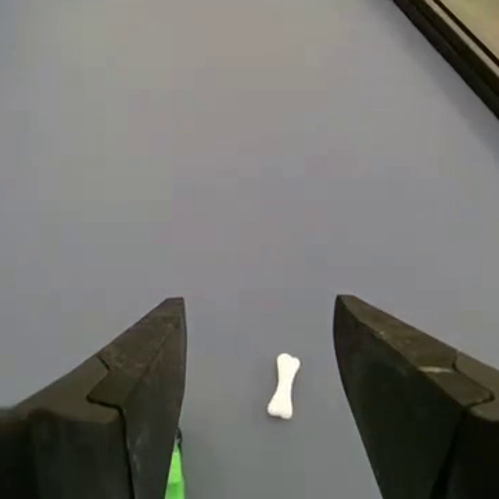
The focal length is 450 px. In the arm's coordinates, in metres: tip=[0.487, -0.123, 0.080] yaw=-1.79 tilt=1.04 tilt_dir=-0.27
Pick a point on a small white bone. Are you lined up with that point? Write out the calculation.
Small white bone: pixel (284, 386)
Spot straight below the gripper: (223, 428)
Gap right in the image ≈ 0.024 m
Gap up in the image ≈ 0.016 m
Image right, in the arm's axes = (cos(yaw), sin(yaw)) = (cos(-1.79), sin(-1.79)) = (-0.217, -0.976)
Image up, in the arm's axes = (-sin(yaw), cos(yaw)) = (0.976, -0.217)
Move = gap right · image right + gap up · image up = 0.024 · (-0.217, -0.976) + 0.016 · (0.976, -0.217) = (0.010, -0.027) m
Target = tip + move = (0.487, -0.123) + (0.010, -0.027) = (0.497, -0.150) m
Length of the move = √(0.010² + (-0.027)²) = 0.029 m
Lined up (within 0.02 m)? 0.029 ≥ 0.02, so no
